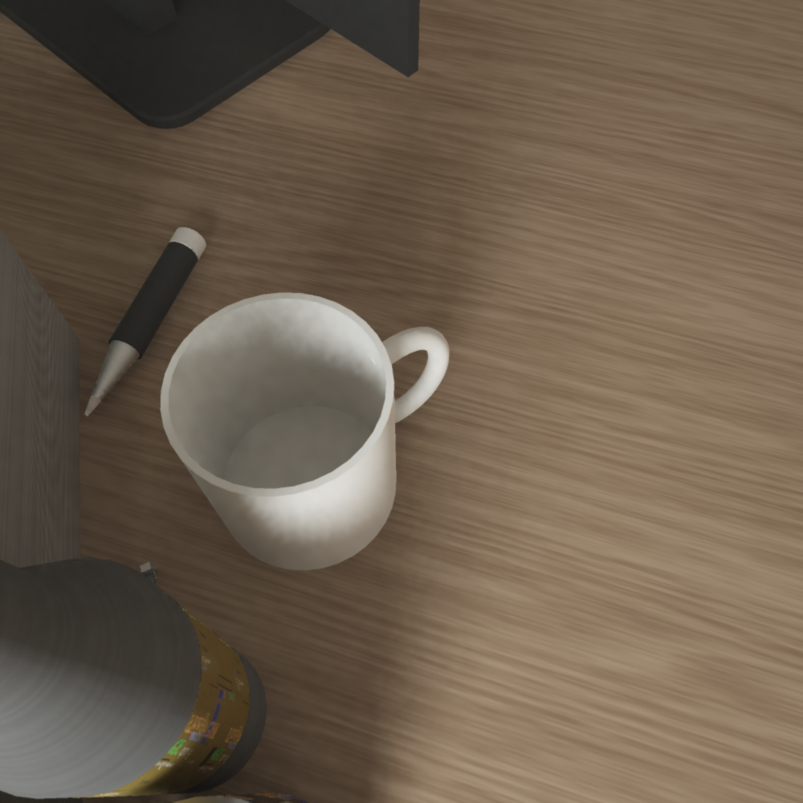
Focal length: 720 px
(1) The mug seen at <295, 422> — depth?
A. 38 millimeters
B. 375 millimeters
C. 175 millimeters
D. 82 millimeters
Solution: B
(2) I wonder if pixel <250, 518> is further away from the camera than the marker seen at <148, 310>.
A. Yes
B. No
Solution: B
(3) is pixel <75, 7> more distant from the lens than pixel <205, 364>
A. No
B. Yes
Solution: B
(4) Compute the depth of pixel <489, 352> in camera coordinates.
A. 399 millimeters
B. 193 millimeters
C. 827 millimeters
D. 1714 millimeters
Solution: A
